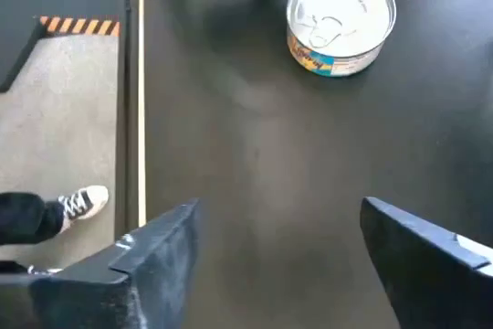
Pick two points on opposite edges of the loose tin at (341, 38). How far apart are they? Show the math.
Actual span ≈ 8.2 cm
Endpoints: (287, 38), (386, 38)
Apparent span = 386 - 287 = 99 px
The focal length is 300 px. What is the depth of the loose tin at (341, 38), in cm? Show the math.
Distance from the camera = focal length * actual span / apparent span = 300 * 8.2 / 99 = 24.8 cm
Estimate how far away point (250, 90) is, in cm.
27.4
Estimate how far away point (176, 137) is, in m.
0.266
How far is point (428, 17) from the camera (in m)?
0.280
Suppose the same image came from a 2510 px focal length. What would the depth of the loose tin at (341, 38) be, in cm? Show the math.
Distance from the camera = focal length * actual span / apparent span = 2510 * 8.2 / 99 = 207.9 cm
